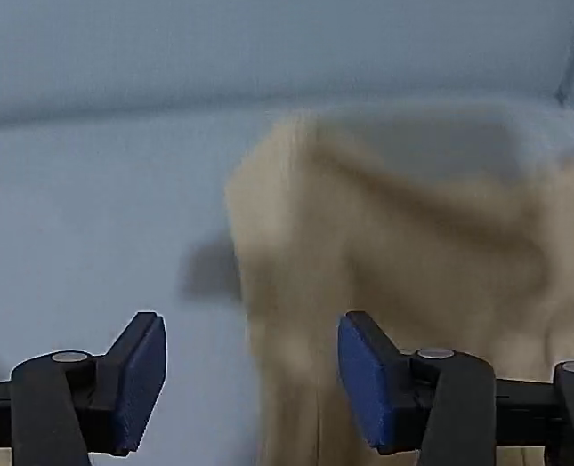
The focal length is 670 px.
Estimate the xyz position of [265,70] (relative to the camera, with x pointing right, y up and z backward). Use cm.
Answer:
(-1.1, 8.6, -33.9)

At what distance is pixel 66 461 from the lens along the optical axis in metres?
0.070

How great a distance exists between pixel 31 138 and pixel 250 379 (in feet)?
0.490

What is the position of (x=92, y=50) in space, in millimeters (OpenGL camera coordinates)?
(-98, 91, -311)

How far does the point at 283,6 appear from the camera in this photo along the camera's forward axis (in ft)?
1.066

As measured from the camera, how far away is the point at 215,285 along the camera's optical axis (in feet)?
0.829

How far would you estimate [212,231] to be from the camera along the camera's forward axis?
0.268 meters

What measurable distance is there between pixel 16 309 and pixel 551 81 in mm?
342

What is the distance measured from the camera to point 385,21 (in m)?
0.345

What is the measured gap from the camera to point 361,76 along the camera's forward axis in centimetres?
35.6

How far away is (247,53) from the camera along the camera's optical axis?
332 mm

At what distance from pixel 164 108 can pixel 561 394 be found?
0.264 m

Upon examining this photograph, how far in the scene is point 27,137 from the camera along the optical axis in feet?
0.920

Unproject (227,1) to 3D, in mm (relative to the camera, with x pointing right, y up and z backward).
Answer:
(-30, 117, -315)

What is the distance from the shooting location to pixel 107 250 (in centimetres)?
25.5

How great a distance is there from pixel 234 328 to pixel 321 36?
17.5 cm

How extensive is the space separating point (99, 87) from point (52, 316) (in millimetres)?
139

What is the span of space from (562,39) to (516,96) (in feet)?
0.164
